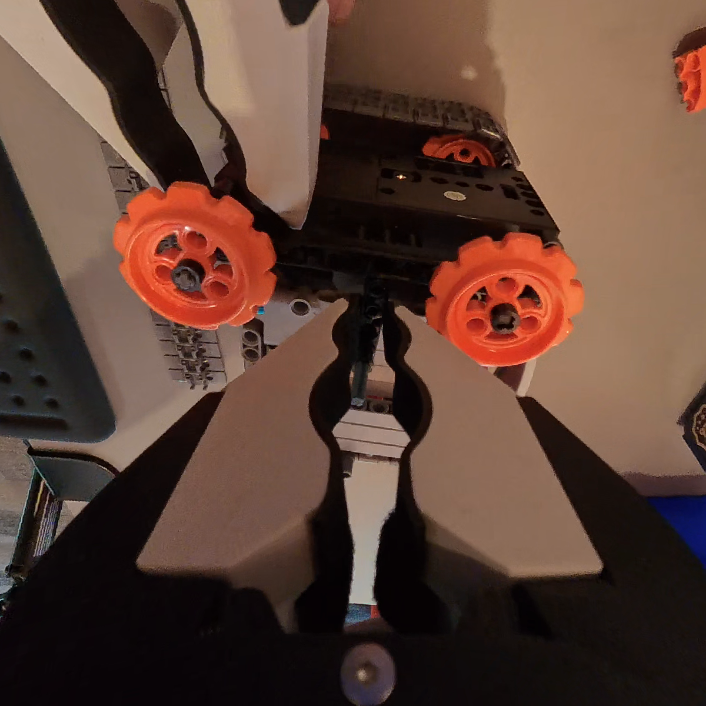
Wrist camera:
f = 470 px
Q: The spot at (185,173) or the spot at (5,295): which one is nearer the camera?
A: spot at (185,173)
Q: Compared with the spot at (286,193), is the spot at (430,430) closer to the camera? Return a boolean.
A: true
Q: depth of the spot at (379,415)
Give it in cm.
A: 17.7
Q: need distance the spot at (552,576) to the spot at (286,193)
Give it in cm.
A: 10.2
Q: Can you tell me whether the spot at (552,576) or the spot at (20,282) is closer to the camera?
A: spot at (552,576)
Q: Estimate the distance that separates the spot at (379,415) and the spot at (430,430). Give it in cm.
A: 9.2
